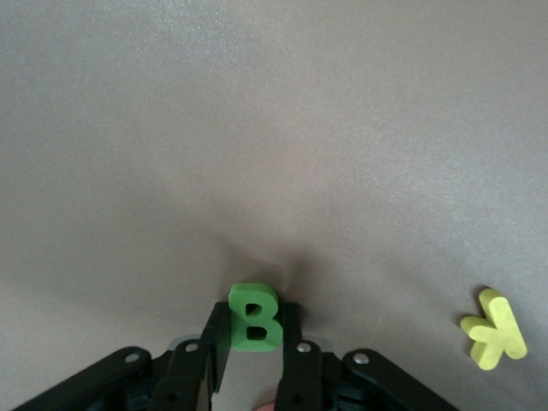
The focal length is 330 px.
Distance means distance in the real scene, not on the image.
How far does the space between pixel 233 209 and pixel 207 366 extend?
6.5 centimetres

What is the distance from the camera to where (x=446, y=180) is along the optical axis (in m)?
0.141

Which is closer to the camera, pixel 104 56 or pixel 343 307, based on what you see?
pixel 104 56

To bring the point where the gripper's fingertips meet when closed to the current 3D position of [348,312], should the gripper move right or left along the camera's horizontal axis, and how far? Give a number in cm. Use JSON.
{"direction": "right", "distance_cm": 4.4}

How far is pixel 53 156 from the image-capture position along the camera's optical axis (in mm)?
146

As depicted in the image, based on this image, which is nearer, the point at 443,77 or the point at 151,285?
the point at 443,77

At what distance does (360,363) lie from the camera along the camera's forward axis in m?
0.107

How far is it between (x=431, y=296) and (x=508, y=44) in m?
0.109

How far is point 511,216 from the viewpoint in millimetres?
143

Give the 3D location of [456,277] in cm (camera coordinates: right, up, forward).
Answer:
(8.2, -3.1, 15.0)

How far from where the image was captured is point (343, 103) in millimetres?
136

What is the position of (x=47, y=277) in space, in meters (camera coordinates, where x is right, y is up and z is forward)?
(-0.112, -0.033, 0.160)

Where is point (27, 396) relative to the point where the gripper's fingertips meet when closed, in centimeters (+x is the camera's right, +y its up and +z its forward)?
(-12.3, -3.8, 1.3)

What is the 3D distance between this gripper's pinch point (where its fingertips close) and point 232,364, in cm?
2.0

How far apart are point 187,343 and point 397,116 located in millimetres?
120

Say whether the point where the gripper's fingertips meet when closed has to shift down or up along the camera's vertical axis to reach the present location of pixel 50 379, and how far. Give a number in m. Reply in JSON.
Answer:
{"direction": "down", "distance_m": 0.028}

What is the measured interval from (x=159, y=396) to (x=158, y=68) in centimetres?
12.0

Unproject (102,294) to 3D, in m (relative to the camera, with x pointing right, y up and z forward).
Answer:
(-0.085, -0.041, 0.161)

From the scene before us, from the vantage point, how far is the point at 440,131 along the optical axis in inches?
5.36

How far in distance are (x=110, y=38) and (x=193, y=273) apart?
10.6 centimetres

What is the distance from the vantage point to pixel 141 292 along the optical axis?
0.160 meters

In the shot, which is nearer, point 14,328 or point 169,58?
point 169,58

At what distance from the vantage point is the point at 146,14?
13.1 cm

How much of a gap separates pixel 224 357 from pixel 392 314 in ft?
0.261

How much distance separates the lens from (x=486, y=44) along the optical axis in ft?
0.420
